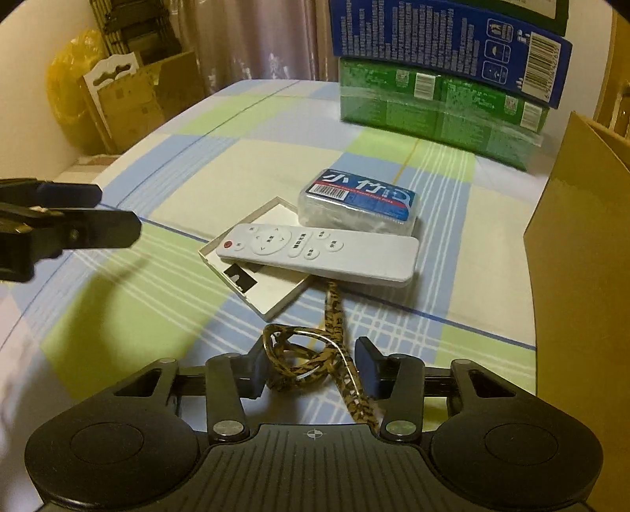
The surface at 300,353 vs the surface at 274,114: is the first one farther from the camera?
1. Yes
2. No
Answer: 2
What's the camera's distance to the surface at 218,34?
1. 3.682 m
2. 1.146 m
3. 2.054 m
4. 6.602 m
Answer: 2
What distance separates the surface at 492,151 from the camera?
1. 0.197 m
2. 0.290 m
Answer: 2
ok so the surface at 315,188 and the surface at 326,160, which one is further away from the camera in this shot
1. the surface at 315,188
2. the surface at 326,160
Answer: 2
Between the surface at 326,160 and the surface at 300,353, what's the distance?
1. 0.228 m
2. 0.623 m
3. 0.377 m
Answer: 1
